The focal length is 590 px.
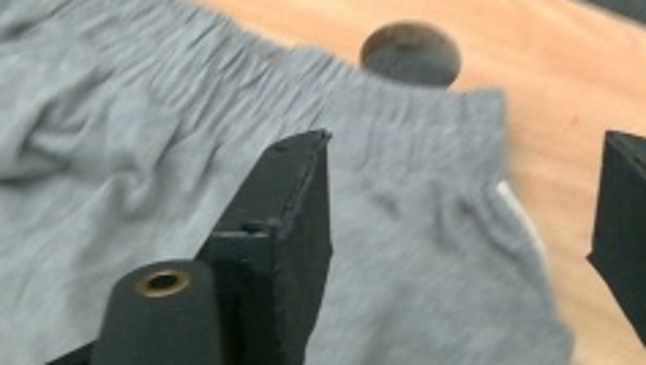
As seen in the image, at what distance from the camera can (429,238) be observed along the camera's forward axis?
197 millimetres

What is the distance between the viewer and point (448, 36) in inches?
11.57

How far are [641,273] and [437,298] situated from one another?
10.2cm

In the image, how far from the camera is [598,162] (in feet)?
0.826

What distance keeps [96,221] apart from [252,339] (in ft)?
0.622

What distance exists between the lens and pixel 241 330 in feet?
0.246

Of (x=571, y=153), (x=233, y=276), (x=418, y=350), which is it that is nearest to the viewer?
(x=233, y=276)

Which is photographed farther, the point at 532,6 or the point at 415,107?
the point at 532,6

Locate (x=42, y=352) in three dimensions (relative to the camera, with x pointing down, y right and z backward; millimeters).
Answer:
(59, -96, -227)

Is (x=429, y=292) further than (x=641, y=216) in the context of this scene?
Yes

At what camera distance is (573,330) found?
21.7 centimetres

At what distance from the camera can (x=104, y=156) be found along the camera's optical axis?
0.245 meters

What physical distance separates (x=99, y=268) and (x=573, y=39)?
0.798ft

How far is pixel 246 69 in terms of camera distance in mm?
269

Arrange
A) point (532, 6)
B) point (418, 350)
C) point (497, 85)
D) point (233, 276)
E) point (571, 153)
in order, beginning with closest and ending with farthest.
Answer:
point (233, 276), point (418, 350), point (571, 153), point (497, 85), point (532, 6)

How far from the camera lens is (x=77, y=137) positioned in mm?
251

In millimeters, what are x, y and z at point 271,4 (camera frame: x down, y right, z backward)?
(-93, -26, -309)

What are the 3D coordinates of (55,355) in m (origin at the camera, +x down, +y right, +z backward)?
(0.060, -0.091, -0.227)

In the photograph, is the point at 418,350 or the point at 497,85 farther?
the point at 497,85

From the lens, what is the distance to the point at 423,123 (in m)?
0.239

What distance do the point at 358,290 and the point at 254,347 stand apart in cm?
11.6

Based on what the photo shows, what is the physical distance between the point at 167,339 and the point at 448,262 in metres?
0.141

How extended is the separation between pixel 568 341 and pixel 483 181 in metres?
0.067
